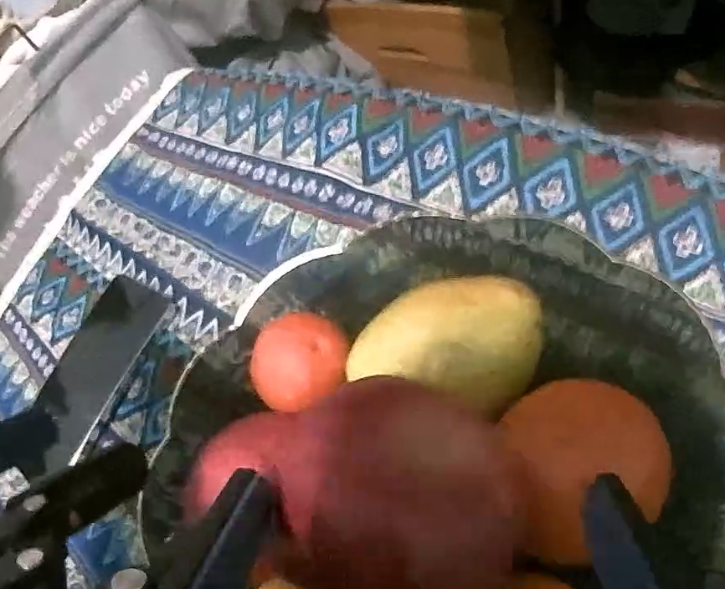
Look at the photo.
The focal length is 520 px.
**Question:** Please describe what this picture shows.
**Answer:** A dark bowl with a scalloped rim holds several colourful fruits on a patterned cloth, with dark gripper parts visible at the lower edge.

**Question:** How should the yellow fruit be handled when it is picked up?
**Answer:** Gently, to avoid bruising it.

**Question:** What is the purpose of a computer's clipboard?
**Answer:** It temporarily holds copied or cut data so that it can be pasted elsewhere.

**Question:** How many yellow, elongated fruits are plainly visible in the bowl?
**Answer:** There is one.

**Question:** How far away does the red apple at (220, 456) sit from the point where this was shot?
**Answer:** Approx. 18.4 cm.

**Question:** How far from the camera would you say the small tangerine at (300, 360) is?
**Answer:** Approx. 20.8 cm.

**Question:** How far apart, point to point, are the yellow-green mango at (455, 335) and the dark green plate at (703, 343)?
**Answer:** Approx. 8.7 cm.

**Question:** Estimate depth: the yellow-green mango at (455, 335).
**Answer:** Approx. 17.9 cm.

